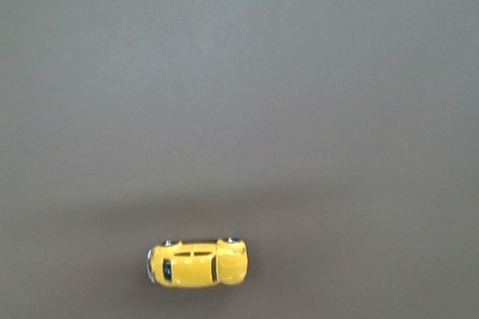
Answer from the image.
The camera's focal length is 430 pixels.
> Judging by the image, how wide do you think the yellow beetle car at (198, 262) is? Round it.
5 centimeters
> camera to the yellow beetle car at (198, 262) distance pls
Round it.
45 centimeters
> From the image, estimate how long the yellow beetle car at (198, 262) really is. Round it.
11 centimeters
